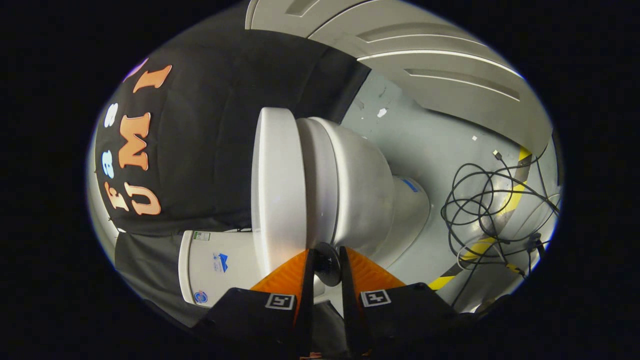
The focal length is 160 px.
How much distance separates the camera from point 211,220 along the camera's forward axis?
118.0cm

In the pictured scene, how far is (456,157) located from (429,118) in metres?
0.171

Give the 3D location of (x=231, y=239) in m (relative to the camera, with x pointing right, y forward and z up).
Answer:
(-0.367, 0.520, -0.257)

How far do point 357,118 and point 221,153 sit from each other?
0.869 m

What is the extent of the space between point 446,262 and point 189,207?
1.616 m

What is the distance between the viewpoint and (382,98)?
0.556 meters

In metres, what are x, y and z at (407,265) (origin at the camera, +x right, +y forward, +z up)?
(0.238, 0.358, -0.272)

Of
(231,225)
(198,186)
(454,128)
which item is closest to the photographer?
(454,128)

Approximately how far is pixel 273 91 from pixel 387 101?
66.6cm

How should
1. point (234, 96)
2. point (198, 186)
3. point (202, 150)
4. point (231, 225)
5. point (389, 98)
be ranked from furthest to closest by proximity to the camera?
point (231, 225), point (198, 186), point (202, 150), point (234, 96), point (389, 98)

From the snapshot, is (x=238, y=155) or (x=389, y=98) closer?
(x=389, y=98)

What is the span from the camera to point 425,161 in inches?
15.56

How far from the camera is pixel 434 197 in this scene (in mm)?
352

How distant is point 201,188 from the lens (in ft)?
3.134

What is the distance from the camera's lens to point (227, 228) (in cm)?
130.1

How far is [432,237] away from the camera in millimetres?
323

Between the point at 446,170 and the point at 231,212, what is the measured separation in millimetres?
1530

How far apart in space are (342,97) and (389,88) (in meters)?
0.511

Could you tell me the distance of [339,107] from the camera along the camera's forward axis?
1018mm

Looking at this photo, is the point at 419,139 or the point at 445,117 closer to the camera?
the point at 445,117

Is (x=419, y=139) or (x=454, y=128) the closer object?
(x=454, y=128)

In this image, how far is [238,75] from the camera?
59.8 cm

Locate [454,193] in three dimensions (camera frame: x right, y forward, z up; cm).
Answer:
(31.7, 29.6, -3.0)
